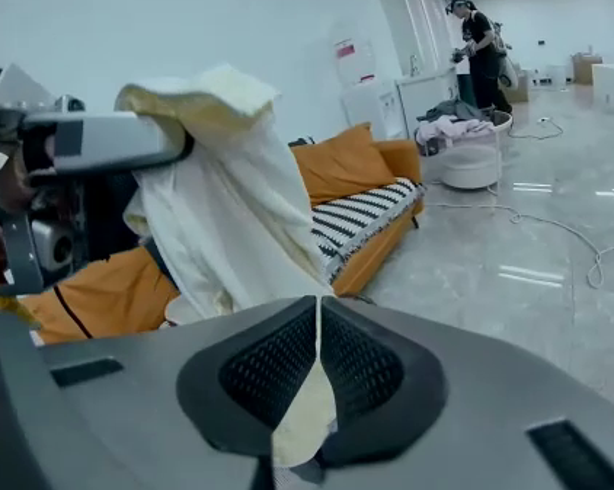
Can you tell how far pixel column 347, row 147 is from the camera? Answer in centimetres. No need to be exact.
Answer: 92
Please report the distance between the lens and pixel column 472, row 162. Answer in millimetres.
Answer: 1092
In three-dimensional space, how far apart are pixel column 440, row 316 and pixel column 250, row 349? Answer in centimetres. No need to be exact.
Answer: 89
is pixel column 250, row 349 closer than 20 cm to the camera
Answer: Yes
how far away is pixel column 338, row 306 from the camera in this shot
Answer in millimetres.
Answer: 103
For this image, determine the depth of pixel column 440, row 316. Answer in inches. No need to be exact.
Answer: 30
